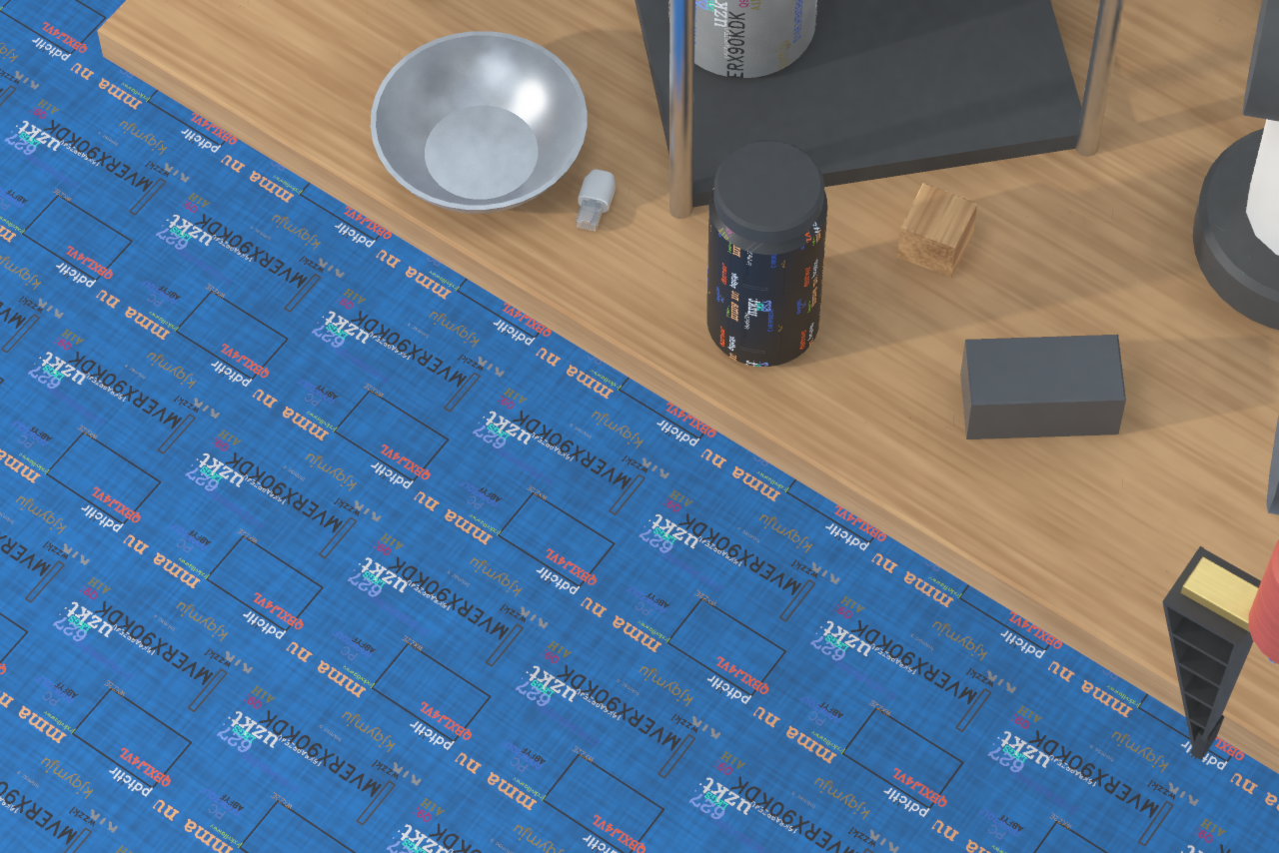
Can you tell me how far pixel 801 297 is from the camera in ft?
6.476

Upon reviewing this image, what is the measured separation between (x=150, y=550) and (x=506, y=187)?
93.0 cm

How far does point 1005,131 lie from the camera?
82.37 inches

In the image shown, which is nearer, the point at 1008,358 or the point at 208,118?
the point at 1008,358

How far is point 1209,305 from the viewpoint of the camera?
205.0cm

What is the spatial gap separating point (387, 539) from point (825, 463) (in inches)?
38.75

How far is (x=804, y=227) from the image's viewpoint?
1920mm

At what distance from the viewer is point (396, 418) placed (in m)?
2.991

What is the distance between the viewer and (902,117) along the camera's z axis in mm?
2097

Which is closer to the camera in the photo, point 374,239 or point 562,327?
point 562,327

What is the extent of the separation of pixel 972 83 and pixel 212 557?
1.020 m

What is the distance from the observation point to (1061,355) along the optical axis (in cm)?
198.8

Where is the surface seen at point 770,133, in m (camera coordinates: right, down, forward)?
(0.074, -0.166, 2.092)

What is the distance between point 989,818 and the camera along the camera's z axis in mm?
2812

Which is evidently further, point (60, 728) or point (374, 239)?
point (374, 239)

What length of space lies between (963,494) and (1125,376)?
118mm

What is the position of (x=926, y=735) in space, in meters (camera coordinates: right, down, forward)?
(0.222, 0.239, 2.847)
